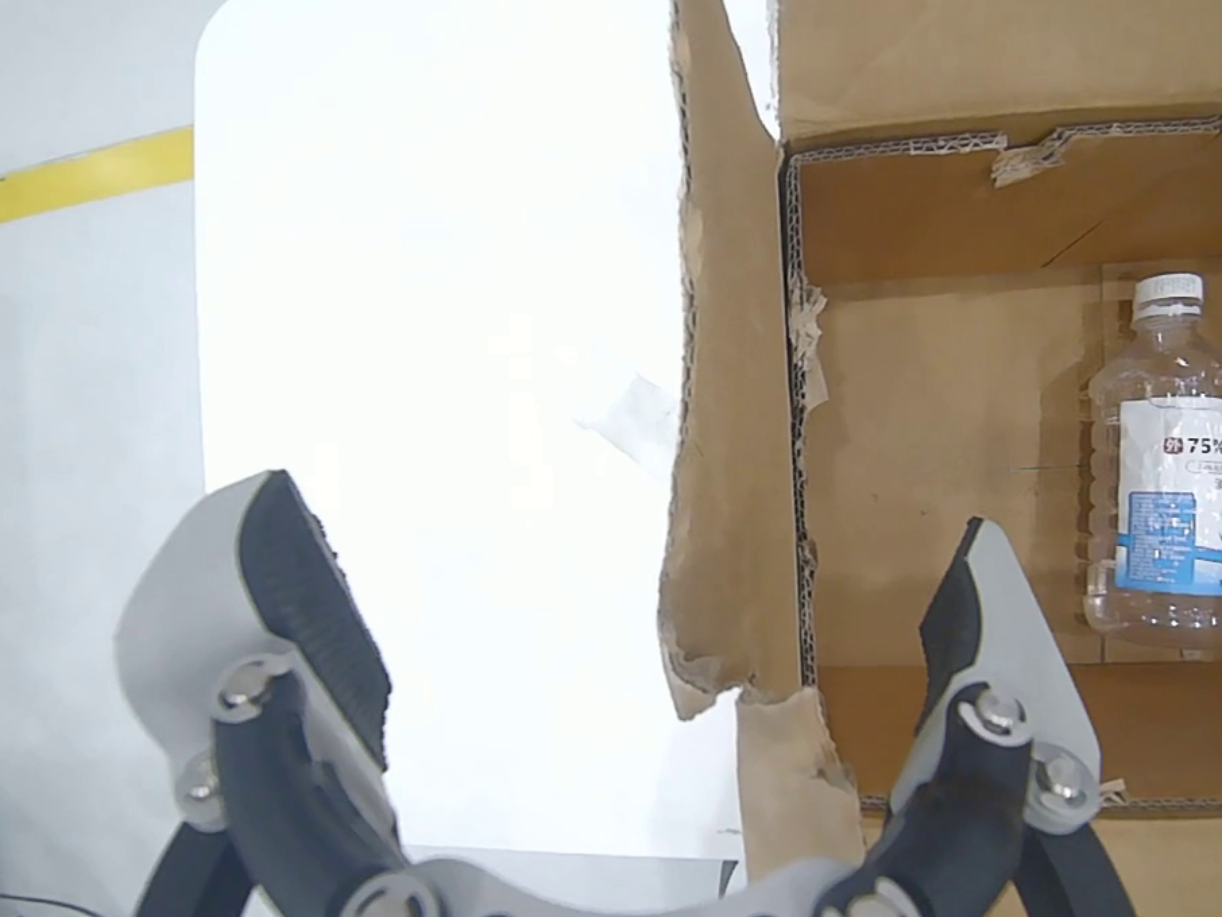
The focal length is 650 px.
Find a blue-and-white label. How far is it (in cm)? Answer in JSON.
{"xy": [1184, 449], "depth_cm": 29.0}
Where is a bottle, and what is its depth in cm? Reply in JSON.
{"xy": [1167, 523], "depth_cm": 29.2}
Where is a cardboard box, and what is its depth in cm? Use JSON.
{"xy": [1095, 28], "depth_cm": 19.4}
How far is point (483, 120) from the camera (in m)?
0.41
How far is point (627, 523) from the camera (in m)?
0.40
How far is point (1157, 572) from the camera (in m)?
0.29
